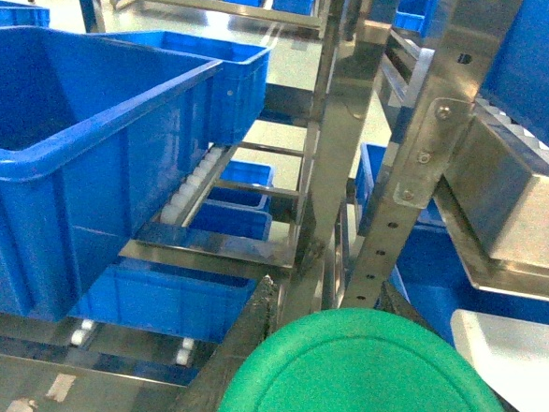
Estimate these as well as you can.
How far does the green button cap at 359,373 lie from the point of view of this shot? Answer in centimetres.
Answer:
6.5 cm
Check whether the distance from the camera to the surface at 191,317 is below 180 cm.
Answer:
Yes
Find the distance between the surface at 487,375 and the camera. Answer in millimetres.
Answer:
322 mm
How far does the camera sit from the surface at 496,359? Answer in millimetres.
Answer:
335 mm
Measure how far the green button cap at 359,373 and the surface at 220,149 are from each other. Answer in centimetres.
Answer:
73.6 cm
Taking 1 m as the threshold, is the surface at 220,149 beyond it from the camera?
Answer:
No
